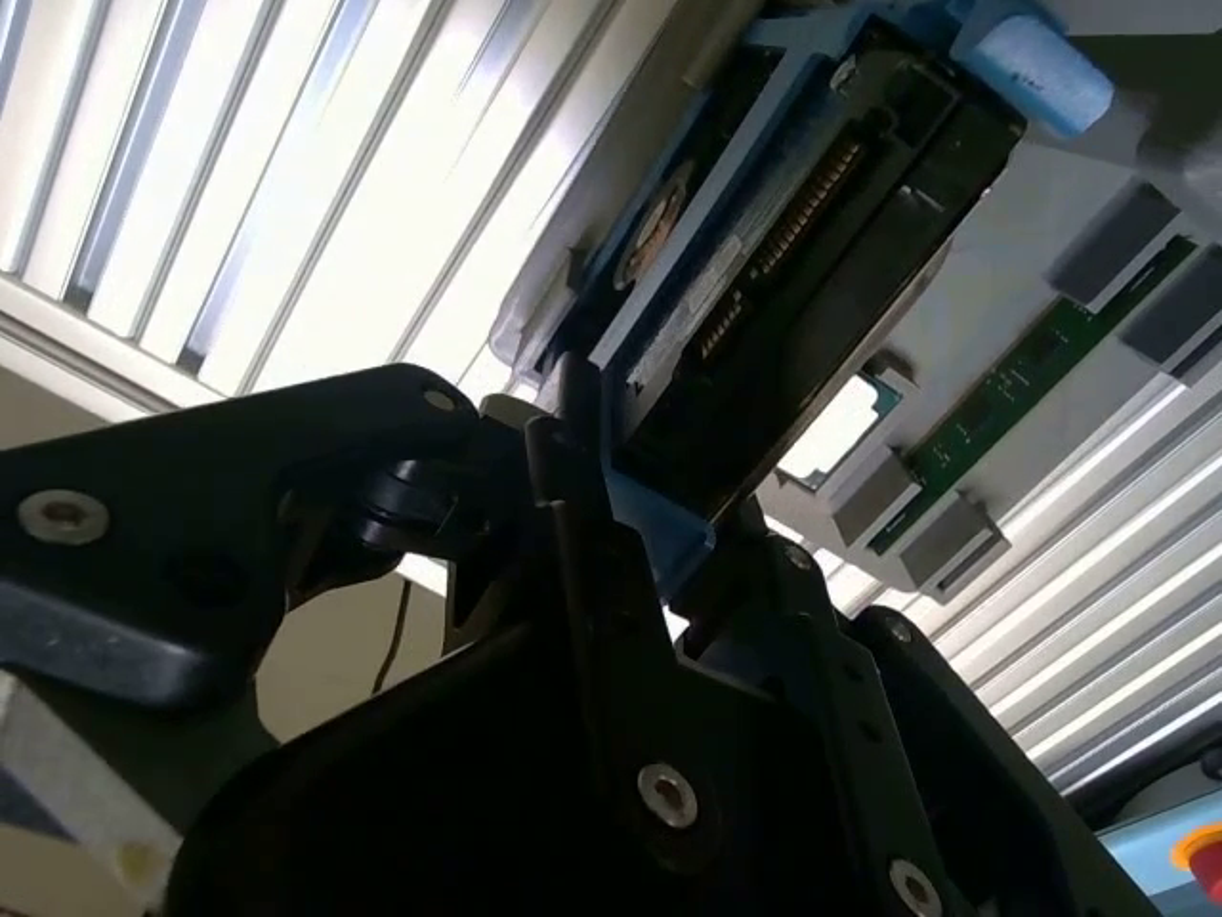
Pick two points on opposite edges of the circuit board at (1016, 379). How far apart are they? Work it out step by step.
Physical size ~ 2.0 cm
Edge pixels: (998, 361), (1038, 402)
Apparent size = sqrt((1038 - 998)**2 + (402 - 361)**2) = 57 px
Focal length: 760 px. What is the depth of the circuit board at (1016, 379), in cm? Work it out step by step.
Distance = focal length * physical size / apparent size = 760 * 2.0 / 57 = 26.7 cm
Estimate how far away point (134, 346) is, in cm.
26.8
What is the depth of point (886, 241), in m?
0.115
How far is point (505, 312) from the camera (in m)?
0.255
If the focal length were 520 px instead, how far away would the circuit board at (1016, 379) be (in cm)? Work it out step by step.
Distance = focal length * physical size / apparent size = 520 * 2.0 / 57 = 18.2 cm
